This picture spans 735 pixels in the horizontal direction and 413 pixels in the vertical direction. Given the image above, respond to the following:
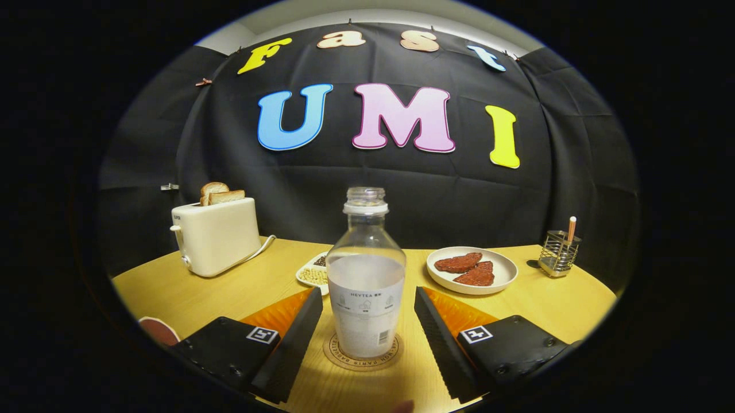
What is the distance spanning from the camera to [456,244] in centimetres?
60.4

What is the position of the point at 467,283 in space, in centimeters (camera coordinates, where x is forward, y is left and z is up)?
(28.4, -17.0, -14.3)

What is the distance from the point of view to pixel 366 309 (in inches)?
4.49

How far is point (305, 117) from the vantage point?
1.795ft

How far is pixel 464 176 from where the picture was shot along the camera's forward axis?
558 mm

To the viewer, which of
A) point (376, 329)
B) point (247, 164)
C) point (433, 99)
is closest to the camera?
point (376, 329)

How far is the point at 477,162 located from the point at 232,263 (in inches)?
30.61

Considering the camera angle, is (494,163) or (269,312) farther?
(494,163)

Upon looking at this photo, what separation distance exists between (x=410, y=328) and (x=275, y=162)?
26.37 inches

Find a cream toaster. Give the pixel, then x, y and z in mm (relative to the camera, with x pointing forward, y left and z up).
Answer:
(216, 234), at (277, 312, -48)

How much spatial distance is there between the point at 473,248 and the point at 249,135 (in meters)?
0.89

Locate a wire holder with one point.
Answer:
[560, 252]

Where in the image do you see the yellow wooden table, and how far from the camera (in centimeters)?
(230,293), 23.7 centimeters

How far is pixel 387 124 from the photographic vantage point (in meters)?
0.54

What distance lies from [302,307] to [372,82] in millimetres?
732

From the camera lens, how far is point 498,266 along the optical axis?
339 millimetres

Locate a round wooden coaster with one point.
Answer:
(364, 363)

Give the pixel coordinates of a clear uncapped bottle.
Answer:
[366, 275]

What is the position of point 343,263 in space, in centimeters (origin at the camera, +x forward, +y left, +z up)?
(11.7, 1.9, -3.7)

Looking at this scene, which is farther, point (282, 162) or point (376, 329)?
point (282, 162)

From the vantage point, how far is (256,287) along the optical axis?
26.7cm

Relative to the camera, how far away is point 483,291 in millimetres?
247
